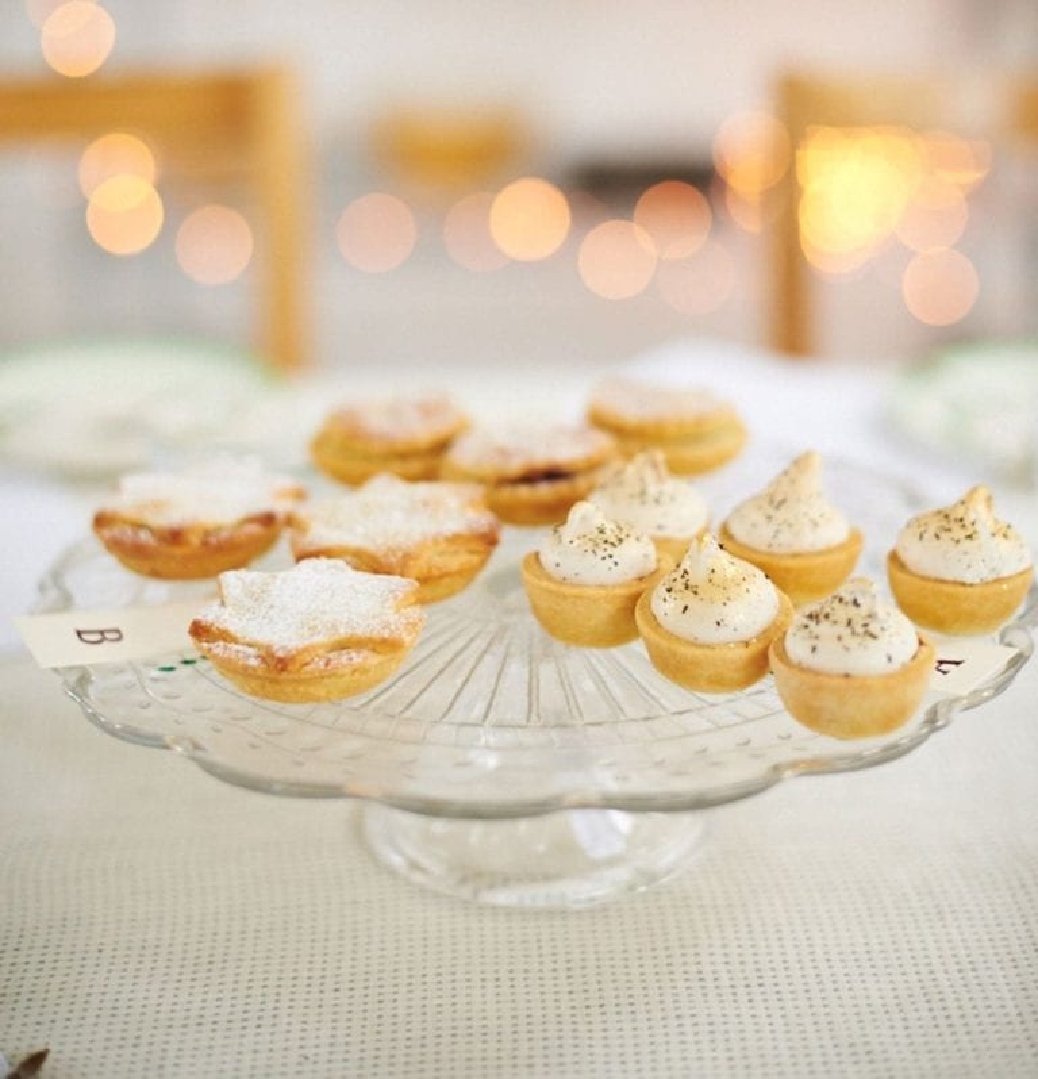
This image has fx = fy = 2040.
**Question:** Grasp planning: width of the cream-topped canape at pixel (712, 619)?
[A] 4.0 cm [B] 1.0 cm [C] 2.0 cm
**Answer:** [A] 4.0 cm

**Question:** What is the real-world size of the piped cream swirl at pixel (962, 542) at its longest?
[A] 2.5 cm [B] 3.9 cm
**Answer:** [B] 3.9 cm

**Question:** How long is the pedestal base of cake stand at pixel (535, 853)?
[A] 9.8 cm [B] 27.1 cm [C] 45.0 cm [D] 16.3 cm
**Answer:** [A] 9.8 cm

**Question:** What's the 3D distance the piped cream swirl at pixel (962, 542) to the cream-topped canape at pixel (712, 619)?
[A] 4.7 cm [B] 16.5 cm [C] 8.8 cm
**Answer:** [C] 8.8 cm

